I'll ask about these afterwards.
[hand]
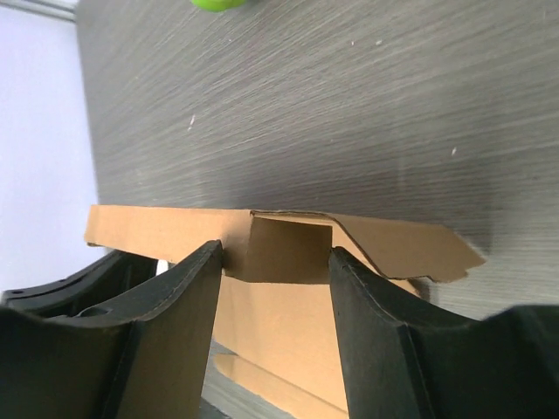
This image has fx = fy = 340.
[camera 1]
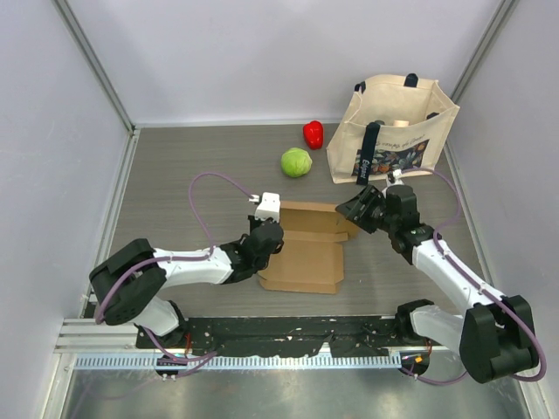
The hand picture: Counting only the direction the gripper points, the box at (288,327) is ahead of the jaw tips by 3.8 centimeters.
